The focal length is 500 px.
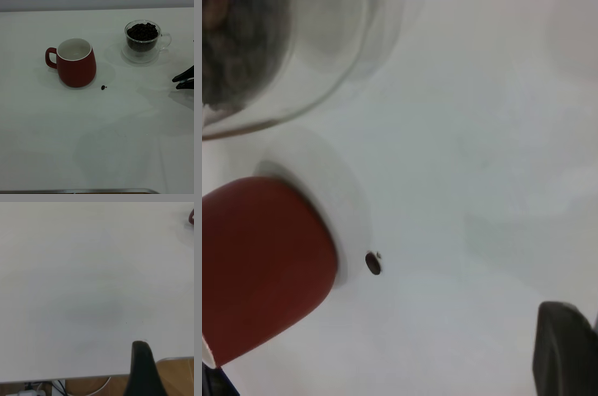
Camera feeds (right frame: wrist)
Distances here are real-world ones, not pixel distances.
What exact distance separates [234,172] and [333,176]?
0.416 ft

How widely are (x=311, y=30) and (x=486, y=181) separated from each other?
102 mm

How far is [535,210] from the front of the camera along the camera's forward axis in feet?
0.593

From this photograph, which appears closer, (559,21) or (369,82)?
(559,21)

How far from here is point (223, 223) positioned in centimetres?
27.0

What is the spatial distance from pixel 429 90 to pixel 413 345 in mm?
170

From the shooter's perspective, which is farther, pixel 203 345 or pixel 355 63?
pixel 203 345

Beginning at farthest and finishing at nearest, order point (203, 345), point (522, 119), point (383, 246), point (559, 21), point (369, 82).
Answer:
point (203, 345) > point (383, 246) > point (369, 82) > point (522, 119) > point (559, 21)

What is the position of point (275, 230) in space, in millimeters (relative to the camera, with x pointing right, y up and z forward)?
(-69, -18, 277)

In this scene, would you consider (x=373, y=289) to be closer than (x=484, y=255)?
No

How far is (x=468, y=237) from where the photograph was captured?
214 mm

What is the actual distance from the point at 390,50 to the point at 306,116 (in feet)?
0.263

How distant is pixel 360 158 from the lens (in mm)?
241

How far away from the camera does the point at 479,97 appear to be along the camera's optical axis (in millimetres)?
173

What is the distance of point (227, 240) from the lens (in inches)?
10.45

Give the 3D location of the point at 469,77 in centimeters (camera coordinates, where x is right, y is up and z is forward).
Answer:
(2.4, 4.1, 17.2)

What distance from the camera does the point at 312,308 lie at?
307mm

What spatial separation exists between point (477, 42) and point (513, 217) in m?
0.066

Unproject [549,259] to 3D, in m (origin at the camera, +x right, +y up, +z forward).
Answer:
(0.055, -0.023, 0.188)

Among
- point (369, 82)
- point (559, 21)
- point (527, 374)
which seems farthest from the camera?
point (527, 374)

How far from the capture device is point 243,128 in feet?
1.032

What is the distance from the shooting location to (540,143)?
0.166 m

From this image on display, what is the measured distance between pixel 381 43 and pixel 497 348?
149mm
